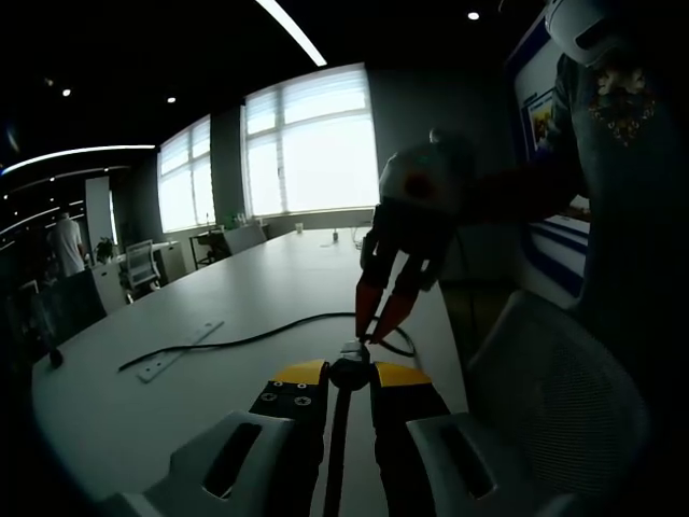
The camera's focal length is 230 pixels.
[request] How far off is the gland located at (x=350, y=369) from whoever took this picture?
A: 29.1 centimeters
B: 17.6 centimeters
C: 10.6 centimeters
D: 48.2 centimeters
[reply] C
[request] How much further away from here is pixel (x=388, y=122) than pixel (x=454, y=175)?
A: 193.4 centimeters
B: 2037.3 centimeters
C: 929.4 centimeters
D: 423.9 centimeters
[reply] A
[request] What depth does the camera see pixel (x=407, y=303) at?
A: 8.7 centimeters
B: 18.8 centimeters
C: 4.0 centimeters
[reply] B
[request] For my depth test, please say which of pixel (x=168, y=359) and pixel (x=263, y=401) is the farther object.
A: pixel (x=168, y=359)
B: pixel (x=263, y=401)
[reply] A
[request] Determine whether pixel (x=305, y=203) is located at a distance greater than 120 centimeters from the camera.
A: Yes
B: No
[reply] A
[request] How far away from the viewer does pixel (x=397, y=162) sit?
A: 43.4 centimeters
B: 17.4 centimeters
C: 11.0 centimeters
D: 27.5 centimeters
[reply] B
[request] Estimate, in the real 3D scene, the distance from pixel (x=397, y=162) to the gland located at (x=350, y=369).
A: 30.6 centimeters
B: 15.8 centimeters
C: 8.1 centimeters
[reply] B
